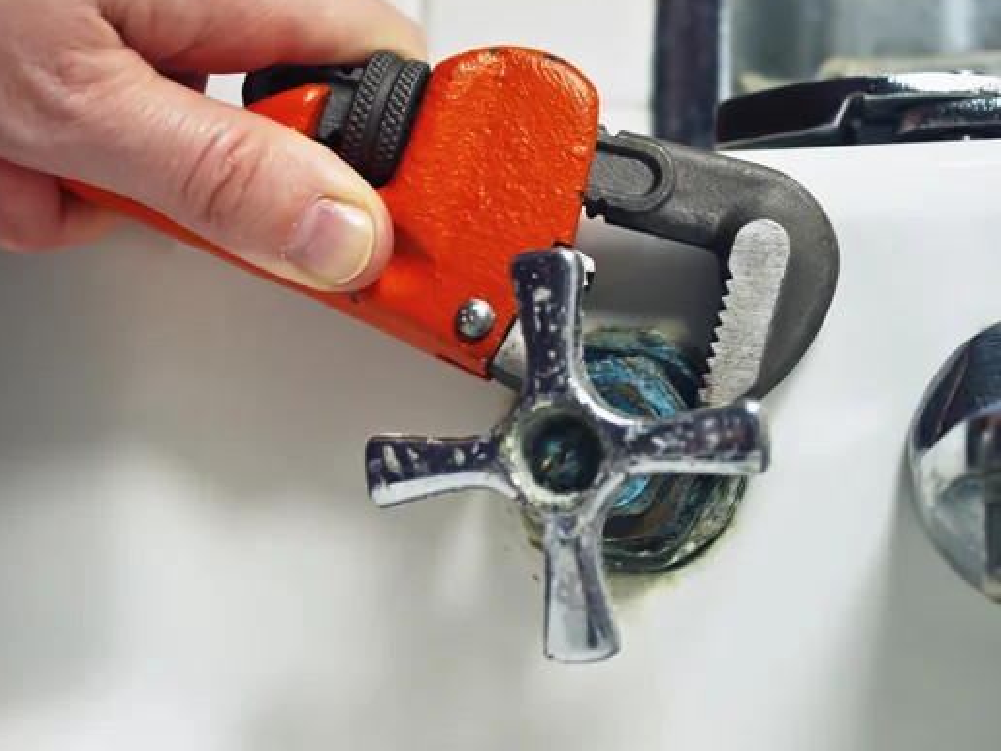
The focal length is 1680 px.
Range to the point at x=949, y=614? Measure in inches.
12.6 in from the camera.
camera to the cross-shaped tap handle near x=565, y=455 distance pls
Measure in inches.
It's roughly 11.5 in from the lens.
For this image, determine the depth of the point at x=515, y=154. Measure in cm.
31.0 cm.
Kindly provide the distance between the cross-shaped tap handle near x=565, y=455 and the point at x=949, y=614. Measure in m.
0.086 m or so.
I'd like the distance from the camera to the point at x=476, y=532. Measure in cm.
About 34.1 cm.
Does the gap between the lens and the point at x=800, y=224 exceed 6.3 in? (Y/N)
Y
